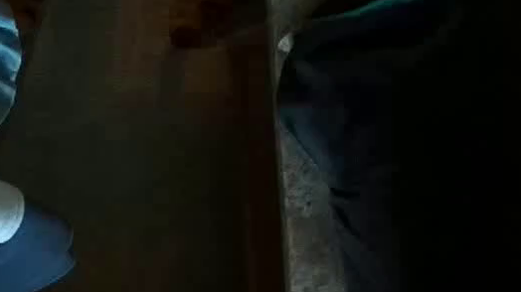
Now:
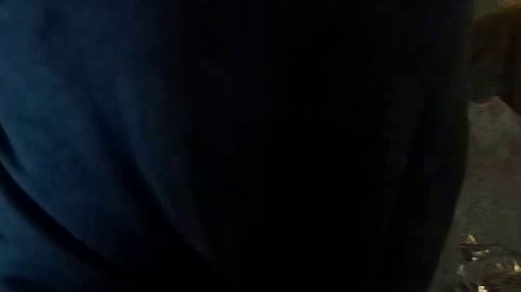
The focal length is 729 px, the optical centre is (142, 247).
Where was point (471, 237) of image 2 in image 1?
out of view
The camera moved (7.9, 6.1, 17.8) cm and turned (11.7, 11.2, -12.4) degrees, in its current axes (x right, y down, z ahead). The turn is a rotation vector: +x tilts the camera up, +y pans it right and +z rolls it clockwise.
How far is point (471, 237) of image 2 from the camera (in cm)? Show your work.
In image 1: out of view, so can't triangulate
Depth by eye: about 55.4 cm
